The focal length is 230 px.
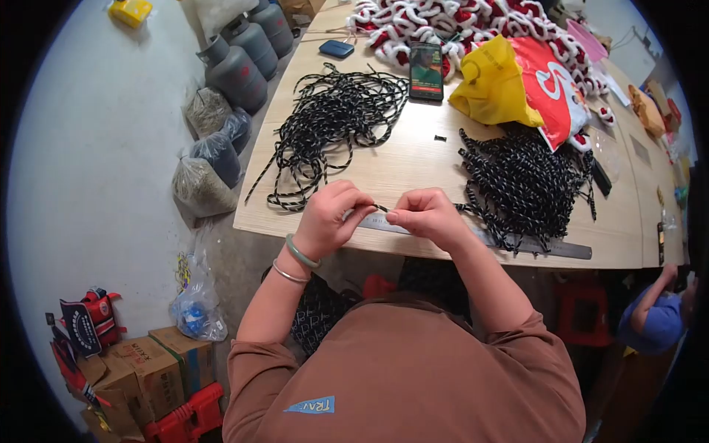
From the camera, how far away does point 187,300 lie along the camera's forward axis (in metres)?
0.976

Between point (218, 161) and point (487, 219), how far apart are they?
4.382 feet

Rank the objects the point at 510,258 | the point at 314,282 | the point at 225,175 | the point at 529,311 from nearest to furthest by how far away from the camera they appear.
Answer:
1. the point at 529,311
2. the point at 510,258
3. the point at 314,282
4. the point at 225,175

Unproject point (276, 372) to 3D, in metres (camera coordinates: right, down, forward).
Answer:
(-0.115, 0.223, 0.267)

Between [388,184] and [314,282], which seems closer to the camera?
[388,184]

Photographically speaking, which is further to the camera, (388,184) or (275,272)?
(388,184)

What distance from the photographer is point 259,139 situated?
0.476 m

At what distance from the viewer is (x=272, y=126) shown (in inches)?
18.61

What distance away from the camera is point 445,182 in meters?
0.400

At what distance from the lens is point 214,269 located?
4.037ft

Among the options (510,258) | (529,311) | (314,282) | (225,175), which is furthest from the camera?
(225,175)

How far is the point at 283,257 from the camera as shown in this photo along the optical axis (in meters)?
0.321

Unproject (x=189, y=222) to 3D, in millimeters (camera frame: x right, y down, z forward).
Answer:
(-1046, 7, 1176)

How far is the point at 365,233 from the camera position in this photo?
40.7 cm

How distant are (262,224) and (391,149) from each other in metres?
0.296

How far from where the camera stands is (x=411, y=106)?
1.438ft

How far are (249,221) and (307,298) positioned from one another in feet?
0.881

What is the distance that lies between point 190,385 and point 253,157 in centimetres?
123.0

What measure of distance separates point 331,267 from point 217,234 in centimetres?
80.1

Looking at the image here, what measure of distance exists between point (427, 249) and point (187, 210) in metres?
1.378

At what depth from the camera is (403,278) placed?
1.965 ft

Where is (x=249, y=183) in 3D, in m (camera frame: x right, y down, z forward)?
(-0.230, -0.082, 0.456)

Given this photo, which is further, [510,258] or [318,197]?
[510,258]
